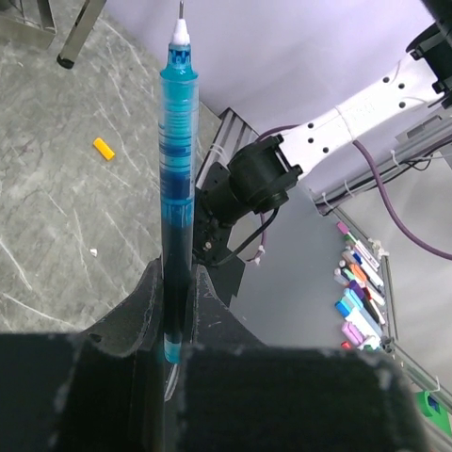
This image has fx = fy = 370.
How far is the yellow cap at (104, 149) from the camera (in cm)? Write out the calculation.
True size ≈ 3.1 cm
Endpoints: (95, 140), (112, 157)
Size in the image = √((112 − 95)² + (157 − 140)²) = 24 px
Depth = focal length × true size / size in the image = 370 × 3.1 / 24 = 47.8 cm
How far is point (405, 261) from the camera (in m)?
1.022
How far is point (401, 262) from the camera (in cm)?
102.7
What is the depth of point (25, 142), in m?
0.417
